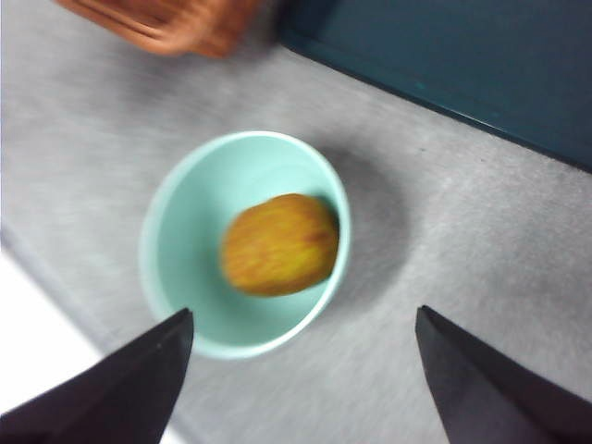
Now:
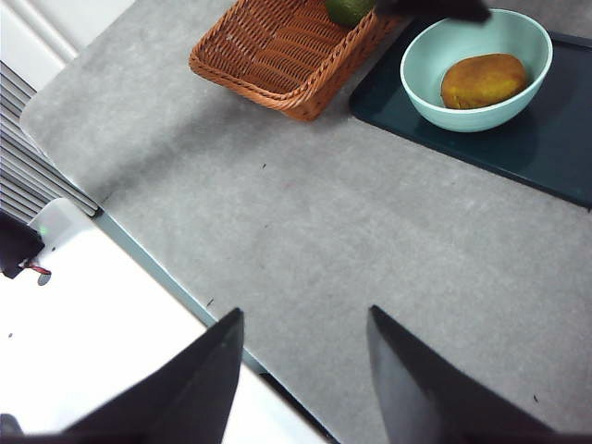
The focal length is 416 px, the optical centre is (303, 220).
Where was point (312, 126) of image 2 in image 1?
[227, 64]
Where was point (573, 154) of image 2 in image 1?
out of view
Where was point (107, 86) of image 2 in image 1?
out of view
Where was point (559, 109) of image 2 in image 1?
[574, 20]
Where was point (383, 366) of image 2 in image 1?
on the gripper
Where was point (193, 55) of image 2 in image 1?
out of view
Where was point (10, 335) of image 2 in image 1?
out of view
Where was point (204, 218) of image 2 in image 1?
[101, 210]
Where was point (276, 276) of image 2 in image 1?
hidden
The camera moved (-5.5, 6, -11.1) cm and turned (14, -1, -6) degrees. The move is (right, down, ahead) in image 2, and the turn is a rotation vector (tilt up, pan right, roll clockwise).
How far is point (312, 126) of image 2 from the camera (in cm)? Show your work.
Match in image 1: (227, 64)
Lens distortion: small
Without the rotation = (227, 64) rotated by (-14, 1, 6) degrees = (249, 166)
Shift in x = 249 - 312 = -63 px
Pixels from centre = 249 - 303 = -54 px
Depth = (focal length * move right - pixels from centre * move ahead) / shift = (416 * (-5.5) - (-54) * (-11.1)) / (-63) = (-2288 - 599.4) / (-63) = -2887.4 / (-63) = 45.8 cm
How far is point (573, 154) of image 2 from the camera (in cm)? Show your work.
Match in image 1: out of view, so can't triangulate
Depth ~ 34.3 cm
